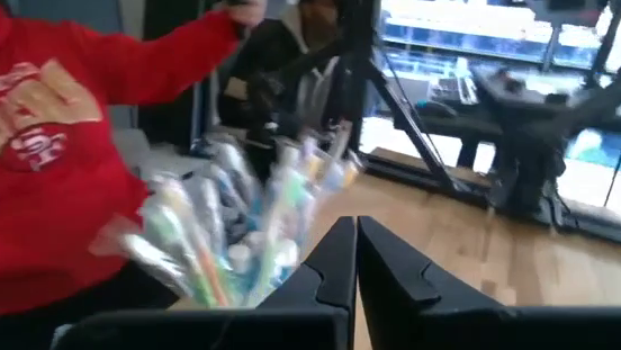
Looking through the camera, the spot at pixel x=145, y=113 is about 2915 millimeters away.
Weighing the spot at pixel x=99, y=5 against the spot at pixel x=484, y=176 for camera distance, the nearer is the spot at pixel x=484, y=176.
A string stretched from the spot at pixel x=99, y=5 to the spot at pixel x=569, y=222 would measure 2117 millimeters.
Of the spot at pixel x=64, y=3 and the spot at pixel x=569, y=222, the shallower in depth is the spot at pixel x=569, y=222.
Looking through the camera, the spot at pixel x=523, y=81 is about 1050 millimeters away.
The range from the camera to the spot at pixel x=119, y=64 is 558 millimeters.
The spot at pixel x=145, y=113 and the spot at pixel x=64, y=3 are 1290 millimeters apart.
